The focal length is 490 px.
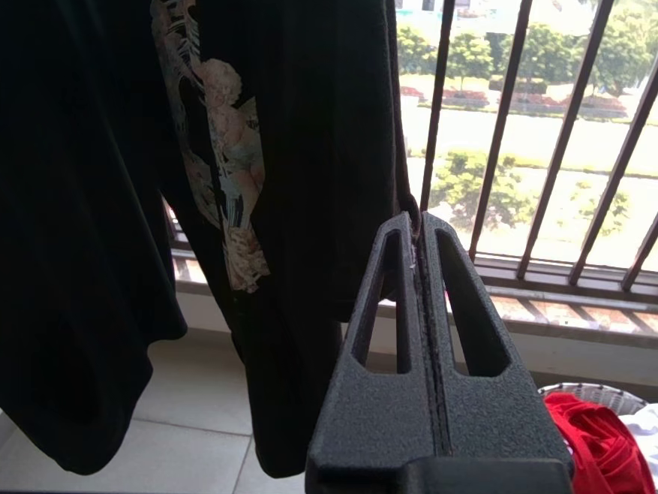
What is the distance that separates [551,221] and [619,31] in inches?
16.61

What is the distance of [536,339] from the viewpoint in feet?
3.728

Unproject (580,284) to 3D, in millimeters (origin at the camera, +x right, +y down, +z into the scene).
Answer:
(603, 88, 1116)

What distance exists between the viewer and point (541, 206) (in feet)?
3.372

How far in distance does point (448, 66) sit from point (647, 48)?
1.125 feet

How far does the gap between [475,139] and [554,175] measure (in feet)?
0.602

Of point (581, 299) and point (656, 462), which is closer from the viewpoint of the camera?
point (656, 462)

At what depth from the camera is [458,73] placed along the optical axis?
0.894 metres

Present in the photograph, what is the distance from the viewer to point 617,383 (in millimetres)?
1193

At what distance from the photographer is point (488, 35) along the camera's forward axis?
2.746 feet

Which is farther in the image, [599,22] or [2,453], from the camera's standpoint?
[2,453]

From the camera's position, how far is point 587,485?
2.293 ft

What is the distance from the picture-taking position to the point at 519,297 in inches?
45.34

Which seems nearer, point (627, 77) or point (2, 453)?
point (627, 77)

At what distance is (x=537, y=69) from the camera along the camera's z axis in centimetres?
86.0

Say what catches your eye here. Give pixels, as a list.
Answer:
- hanging black shirt (77, 197)

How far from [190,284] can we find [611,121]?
1.009 metres

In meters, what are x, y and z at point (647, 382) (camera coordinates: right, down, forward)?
(0.809, 0.344, 1.164)
